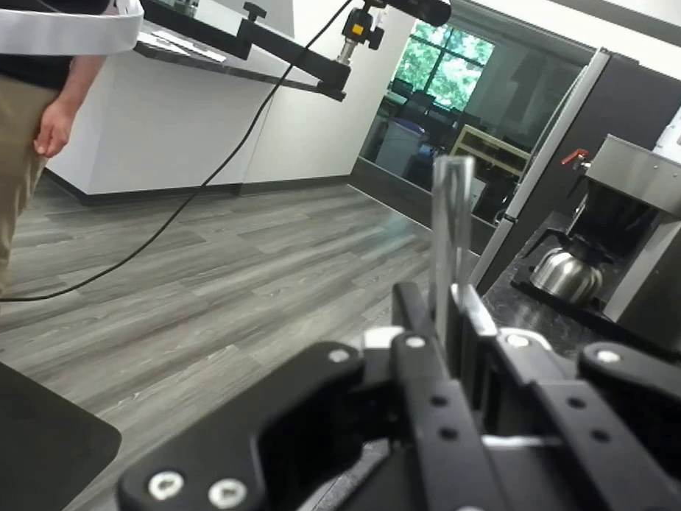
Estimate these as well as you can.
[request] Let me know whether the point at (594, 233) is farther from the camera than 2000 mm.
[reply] No
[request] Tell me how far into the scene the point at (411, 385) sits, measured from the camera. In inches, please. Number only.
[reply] 4.0
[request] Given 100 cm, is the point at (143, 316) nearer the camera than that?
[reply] No
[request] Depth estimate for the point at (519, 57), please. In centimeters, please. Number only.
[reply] 456.8
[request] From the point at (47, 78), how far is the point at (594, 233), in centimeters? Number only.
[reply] 135.6
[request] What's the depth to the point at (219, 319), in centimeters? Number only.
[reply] 232.2
